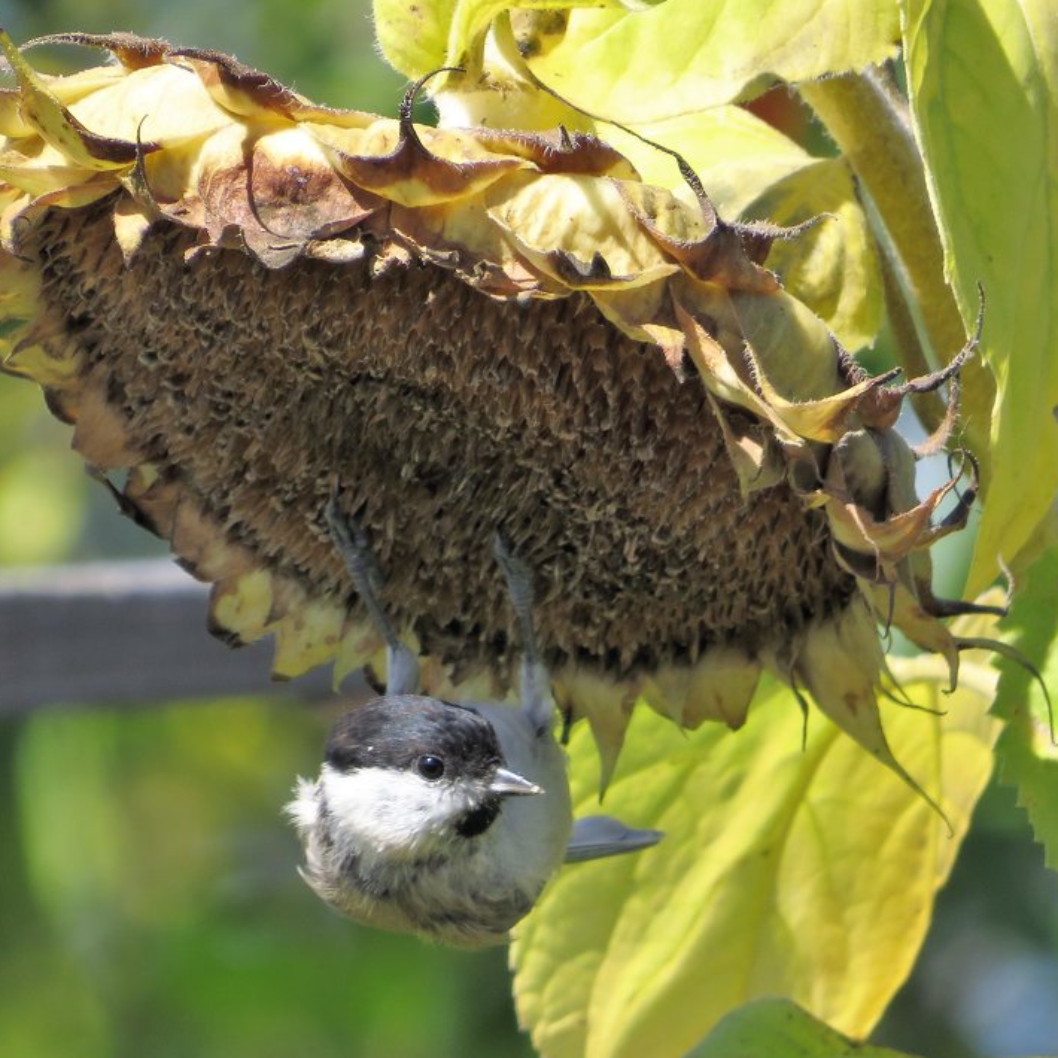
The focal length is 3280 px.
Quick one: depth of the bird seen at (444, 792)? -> 42.9cm.
